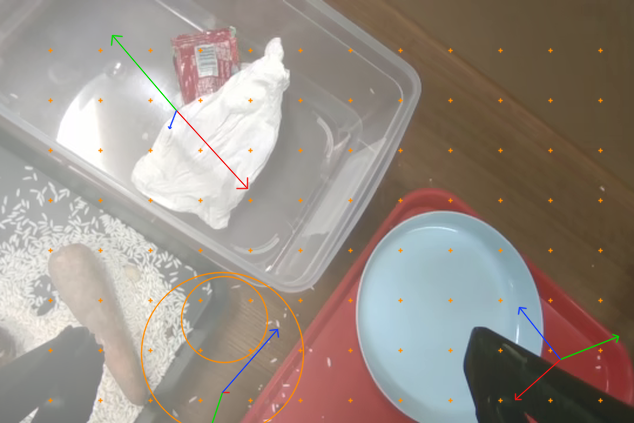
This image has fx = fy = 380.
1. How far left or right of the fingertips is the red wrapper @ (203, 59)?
left 6.6 centimetres
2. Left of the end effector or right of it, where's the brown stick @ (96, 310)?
left
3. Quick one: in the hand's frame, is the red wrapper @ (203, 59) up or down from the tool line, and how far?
up 4.8 centimetres
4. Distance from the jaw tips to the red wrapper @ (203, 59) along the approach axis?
27.0 centimetres
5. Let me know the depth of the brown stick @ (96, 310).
26.6 centimetres
